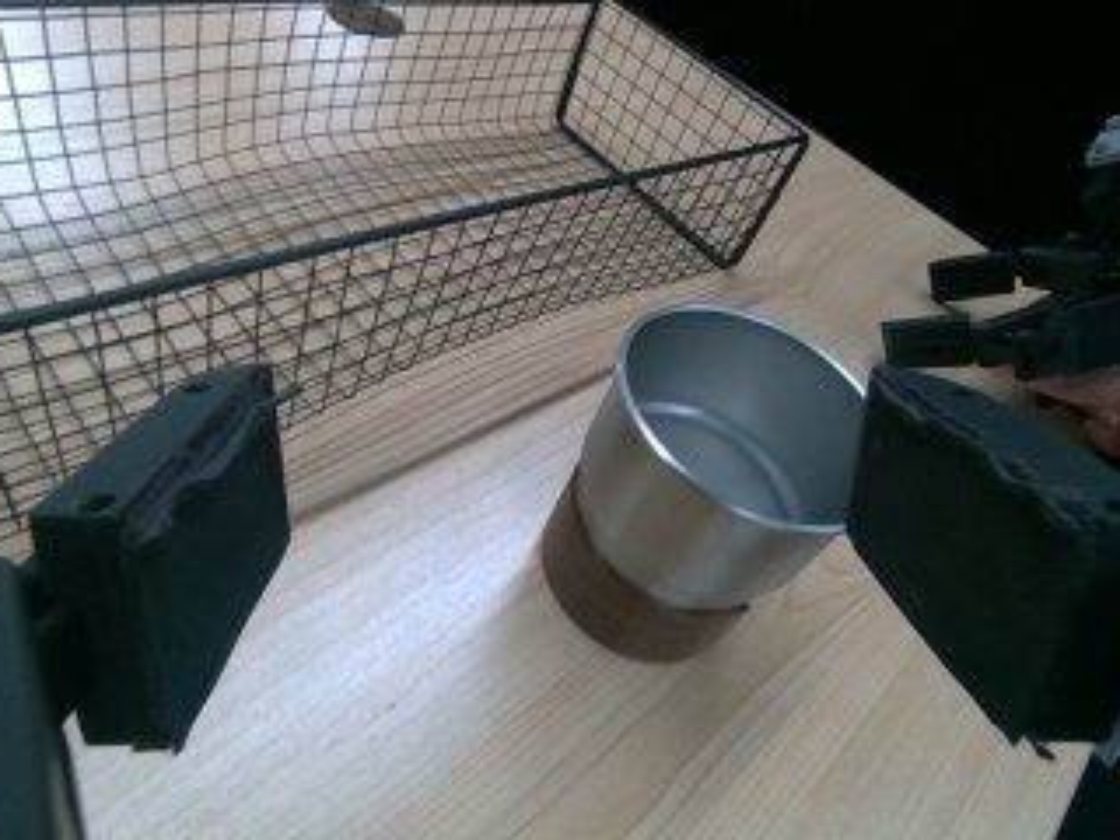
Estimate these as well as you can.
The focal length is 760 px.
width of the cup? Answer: 6.5 cm
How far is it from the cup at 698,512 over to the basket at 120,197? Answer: 26.8 cm
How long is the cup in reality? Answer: 10.7 cm
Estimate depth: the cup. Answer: 17.8 cm
